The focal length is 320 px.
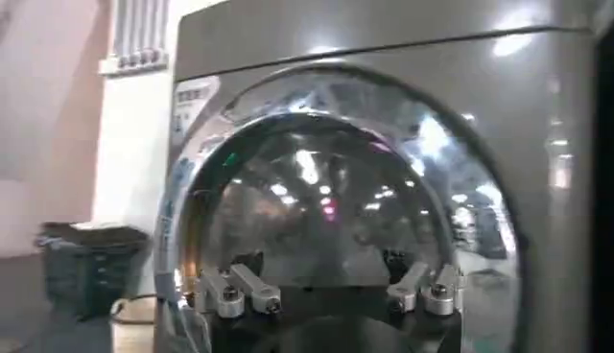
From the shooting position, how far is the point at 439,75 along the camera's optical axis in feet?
1.391

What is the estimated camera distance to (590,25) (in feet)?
1.250

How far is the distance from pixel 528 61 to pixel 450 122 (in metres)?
0.113

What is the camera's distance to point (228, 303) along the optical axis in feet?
0.936

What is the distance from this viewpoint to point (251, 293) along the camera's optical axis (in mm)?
298

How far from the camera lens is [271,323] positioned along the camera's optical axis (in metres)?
0.281

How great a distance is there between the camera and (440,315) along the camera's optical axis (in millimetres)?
290

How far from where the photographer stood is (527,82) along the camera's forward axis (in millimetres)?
384

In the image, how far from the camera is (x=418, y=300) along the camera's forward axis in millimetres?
309

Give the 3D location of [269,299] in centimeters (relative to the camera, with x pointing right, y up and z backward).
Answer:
(-3.9, -10.8, -29.3)

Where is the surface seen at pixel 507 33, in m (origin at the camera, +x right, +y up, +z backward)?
(0.249, 0.190, -0.400)

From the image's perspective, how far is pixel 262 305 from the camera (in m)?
0.293

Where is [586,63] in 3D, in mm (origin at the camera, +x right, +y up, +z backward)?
(330, 142, -377)
